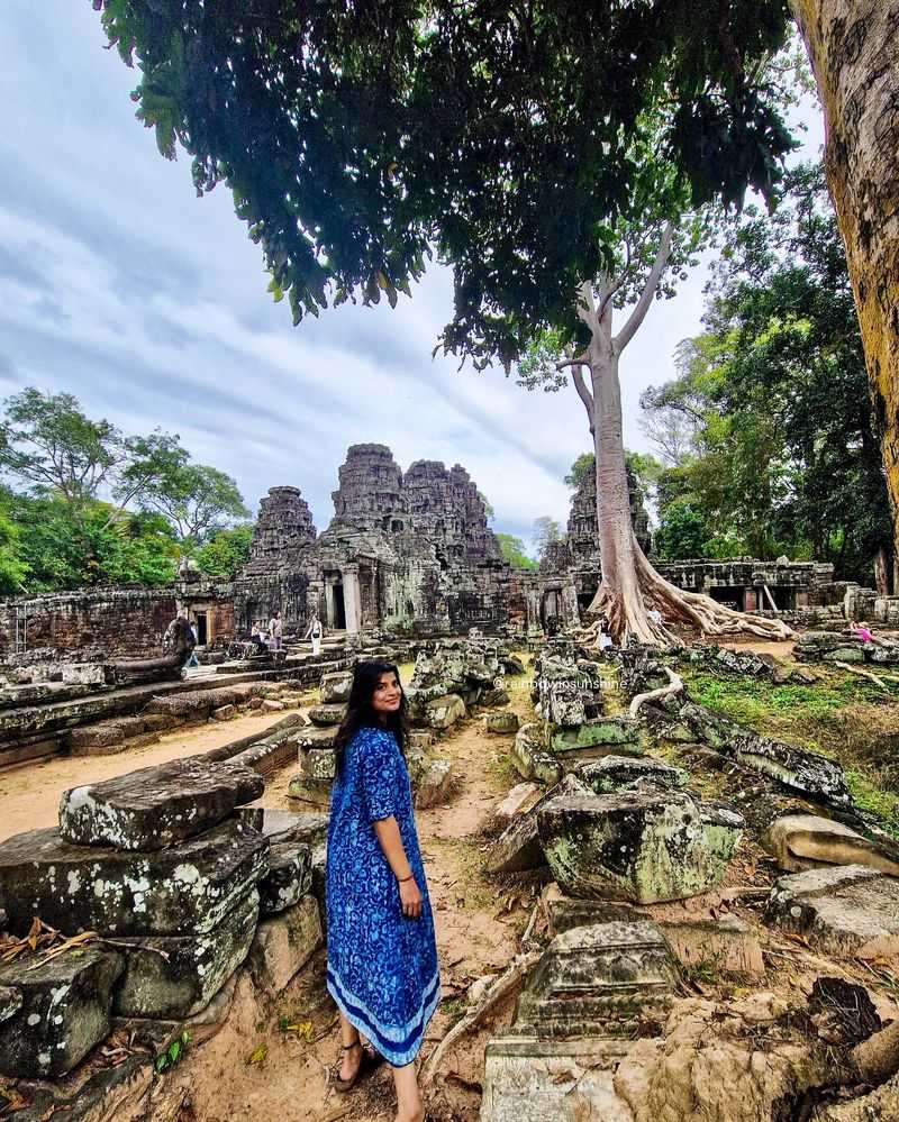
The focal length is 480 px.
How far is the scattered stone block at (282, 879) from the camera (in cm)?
217.0
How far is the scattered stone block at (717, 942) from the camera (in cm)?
180.3
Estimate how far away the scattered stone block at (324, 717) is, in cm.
454.3
